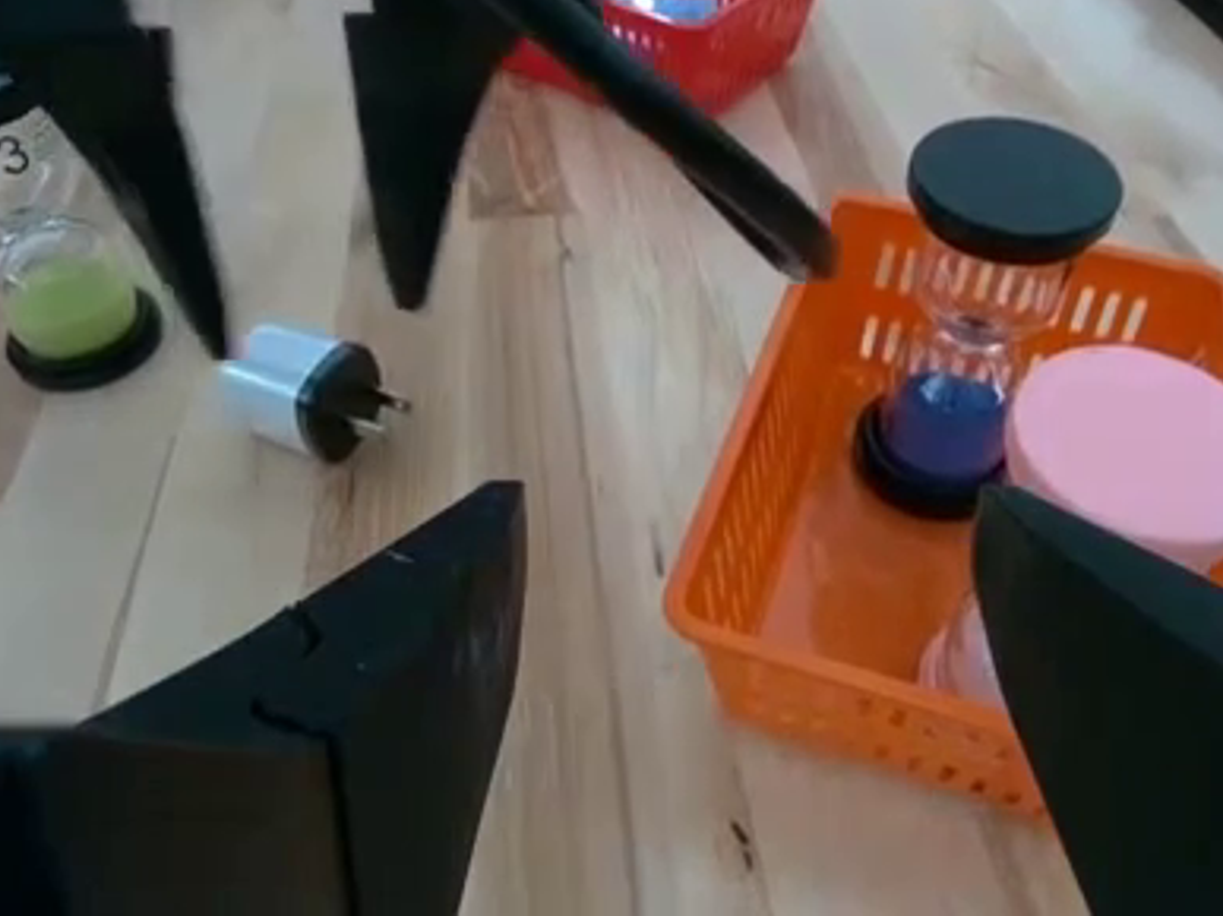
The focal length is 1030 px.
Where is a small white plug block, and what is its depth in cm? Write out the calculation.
Location: (301, 390)
Edges: (288, 448), (330, 335)
Size in the image = √((330 - 288)² + (448 - 335)²) = 121 px
True size ≈ 3.3 cm
Distance from the camera = focal length · true size / size in the image = 1030 · 3.3 / 121 = 28.1 cm
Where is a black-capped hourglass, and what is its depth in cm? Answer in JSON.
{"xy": [971, 301], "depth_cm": 23.7}
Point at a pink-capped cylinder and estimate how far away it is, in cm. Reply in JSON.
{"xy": [1136, 456], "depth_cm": 17.2}
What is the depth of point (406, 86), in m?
0.234
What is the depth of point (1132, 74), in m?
0.465
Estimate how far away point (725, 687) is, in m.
0.228
